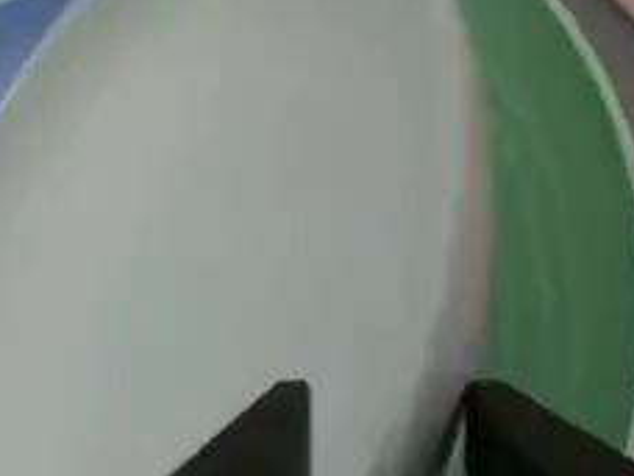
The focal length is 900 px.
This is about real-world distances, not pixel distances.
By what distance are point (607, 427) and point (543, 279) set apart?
0.04 meters

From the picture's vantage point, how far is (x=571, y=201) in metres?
0.19

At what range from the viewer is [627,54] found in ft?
0.70

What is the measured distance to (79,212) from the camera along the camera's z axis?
19.9 centimetres

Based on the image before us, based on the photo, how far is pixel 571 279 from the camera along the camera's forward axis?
19.0 centimetres

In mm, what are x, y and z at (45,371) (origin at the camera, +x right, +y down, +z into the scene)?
(-58, 29, 191)

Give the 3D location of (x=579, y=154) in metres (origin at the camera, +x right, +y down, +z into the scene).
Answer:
(0.057, -0.018, 0.195)

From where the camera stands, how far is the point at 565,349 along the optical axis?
0.613 ft

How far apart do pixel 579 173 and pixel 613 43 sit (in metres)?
0.04

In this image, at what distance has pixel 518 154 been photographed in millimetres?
206

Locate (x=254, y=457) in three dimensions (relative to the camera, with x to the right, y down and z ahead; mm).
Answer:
(-6, 20, 81)

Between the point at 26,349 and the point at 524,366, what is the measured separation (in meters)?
0.11

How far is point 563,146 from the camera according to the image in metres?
0.20

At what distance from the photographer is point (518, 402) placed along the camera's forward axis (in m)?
0.10

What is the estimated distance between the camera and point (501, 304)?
0.660 feet
